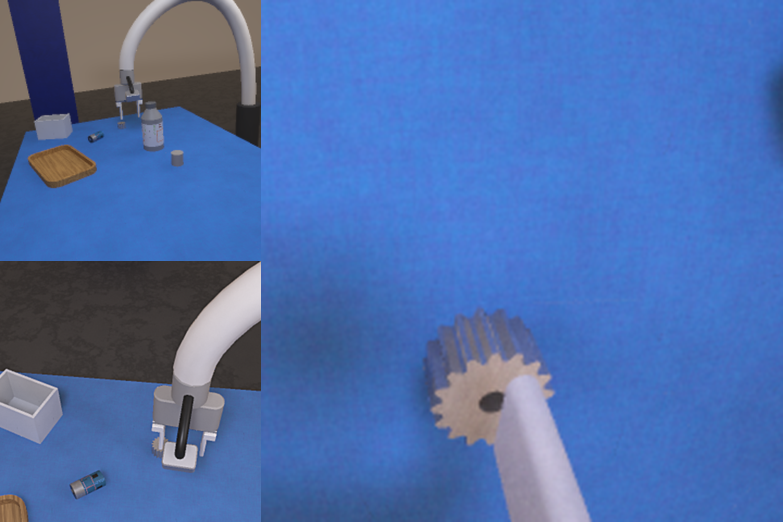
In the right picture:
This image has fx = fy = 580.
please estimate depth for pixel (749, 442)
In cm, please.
approximately 21.4 cm
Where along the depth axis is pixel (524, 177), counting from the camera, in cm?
approximately 13.4 cm
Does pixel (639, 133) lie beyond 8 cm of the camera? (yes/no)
yes
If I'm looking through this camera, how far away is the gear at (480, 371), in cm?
approximately 13.3 cm
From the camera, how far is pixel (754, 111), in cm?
approximately 14.4 cm
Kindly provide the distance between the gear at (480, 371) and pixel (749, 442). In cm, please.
approximately 13.8 cm
